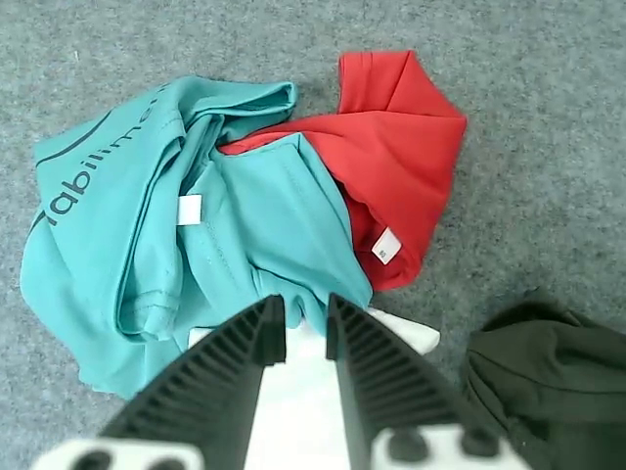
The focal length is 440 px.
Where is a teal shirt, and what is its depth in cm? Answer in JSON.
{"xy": [196, 225], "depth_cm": 18.0}
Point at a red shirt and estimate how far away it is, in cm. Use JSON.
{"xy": [405, 137], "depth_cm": 19.6}
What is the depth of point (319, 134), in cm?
19.4
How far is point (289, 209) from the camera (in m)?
0.190
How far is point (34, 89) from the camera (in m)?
0.241
